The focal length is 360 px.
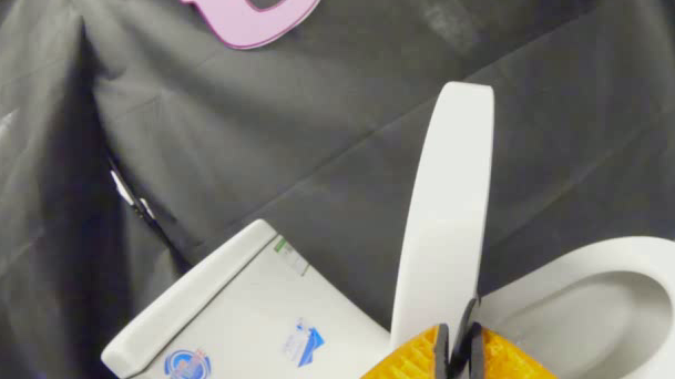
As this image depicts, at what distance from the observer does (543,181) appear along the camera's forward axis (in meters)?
0.665

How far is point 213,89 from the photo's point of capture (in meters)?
0.705

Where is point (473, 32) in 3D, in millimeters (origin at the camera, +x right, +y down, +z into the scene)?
(251, -368, 632)

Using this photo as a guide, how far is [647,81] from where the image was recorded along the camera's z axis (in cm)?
60.6

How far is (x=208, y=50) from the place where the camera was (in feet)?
2.285

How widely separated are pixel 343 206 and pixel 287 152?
16.2 centimetres

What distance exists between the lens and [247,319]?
0.405 m

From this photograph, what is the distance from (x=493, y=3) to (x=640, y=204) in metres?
0.656

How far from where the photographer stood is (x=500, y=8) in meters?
0.613

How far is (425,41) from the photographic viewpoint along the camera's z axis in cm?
64.6

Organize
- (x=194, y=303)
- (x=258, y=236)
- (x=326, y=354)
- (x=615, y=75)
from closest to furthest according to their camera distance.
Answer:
(x=194, y=303) < (x=326, y=354) < (x=258, y=236) < (x=615, y=75)

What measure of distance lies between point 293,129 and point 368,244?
0.297 m

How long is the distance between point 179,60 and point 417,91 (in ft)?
1.743

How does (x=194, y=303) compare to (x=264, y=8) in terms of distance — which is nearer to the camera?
(x=194, y=303)

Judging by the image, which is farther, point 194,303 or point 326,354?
point 326,354

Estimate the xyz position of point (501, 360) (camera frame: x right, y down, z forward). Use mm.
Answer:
(50, 68, 101)

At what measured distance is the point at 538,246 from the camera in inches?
27.03

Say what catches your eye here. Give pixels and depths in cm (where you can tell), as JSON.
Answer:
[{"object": "white tank", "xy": [238, 318], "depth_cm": 39.5}, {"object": "open bowl", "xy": [604, 326]}, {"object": "white toilet lid", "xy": [446, 207]}]
